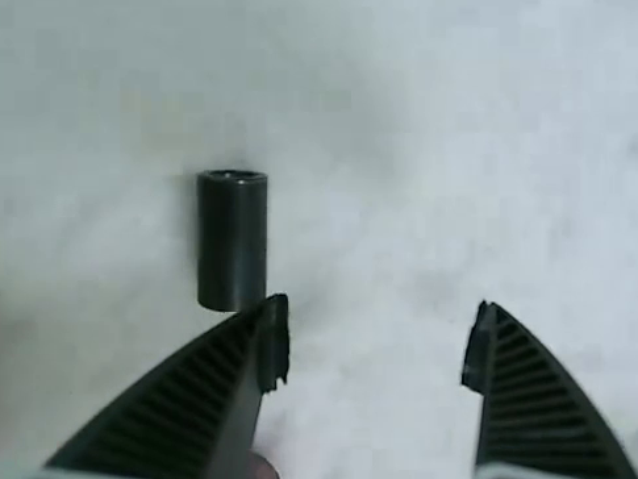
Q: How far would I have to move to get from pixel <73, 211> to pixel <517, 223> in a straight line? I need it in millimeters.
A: 117 mm
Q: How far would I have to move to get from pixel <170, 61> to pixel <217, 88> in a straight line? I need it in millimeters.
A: 13 mm
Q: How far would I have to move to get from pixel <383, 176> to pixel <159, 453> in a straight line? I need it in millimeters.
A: 91 mm
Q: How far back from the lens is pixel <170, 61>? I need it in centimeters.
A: 14.6 cm
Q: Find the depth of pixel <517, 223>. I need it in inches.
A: 6.2 in
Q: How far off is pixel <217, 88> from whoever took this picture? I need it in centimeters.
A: 14.8 cm
